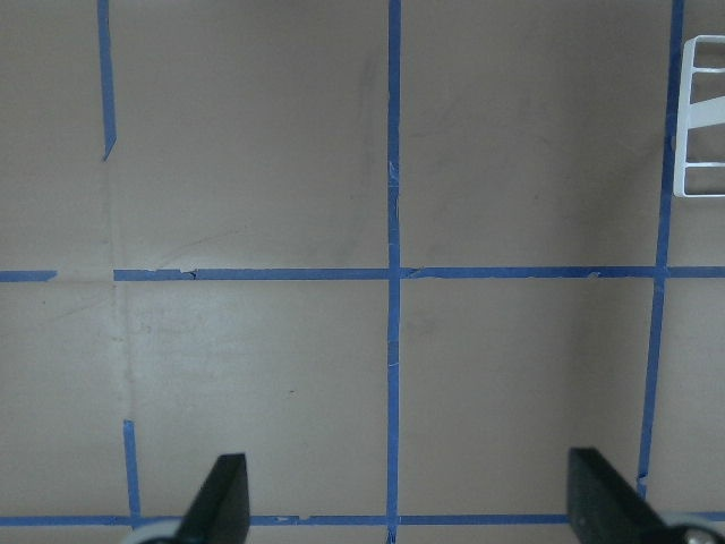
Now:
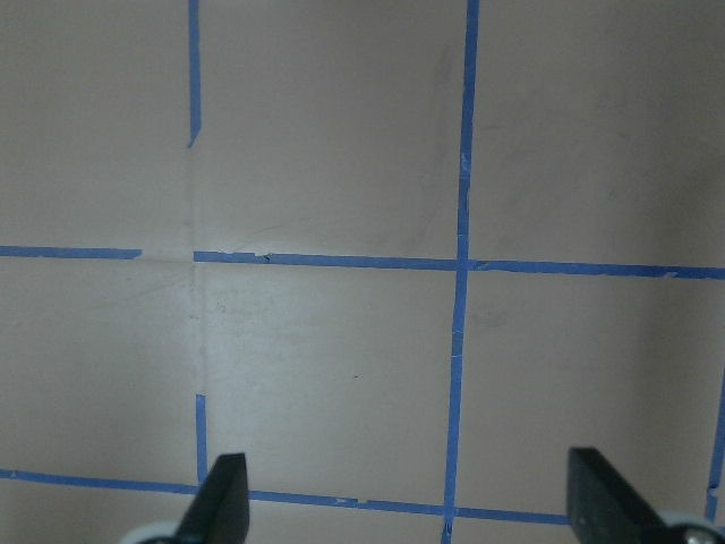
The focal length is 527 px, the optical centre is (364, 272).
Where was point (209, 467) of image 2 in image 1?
[141, 495]
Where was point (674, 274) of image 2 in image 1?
[598, 274]
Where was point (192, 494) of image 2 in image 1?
[125, 524]
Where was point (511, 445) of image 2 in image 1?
[450, 450]
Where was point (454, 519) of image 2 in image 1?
[398, 528]
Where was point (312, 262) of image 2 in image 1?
[241, 276]
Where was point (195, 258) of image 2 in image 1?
[115, 277]
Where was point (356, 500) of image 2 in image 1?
[297, 517]
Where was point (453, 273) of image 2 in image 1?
[386, 282]
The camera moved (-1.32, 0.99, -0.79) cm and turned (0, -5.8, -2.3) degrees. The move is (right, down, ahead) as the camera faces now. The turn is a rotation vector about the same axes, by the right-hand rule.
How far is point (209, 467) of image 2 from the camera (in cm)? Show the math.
Match in image 1: (141, 495)
Lens distortion: small
Corrected for the turn = (141, 495) rotated by (0, 5.8, 2.3) degrees = (193, 479)
Parallax in x = 193 - 209 = -16 px
Pixels from centre = 193 - 364 = -171 px
Depth = (focal length × move right - pixels from centre × move ahead) / parallax = (527 × (-1.32) - (-171) × (-0.79)) / (-16) = (-695.64 - 135.09) / (-16) = -830.73 / (-16) = 51.9 cm
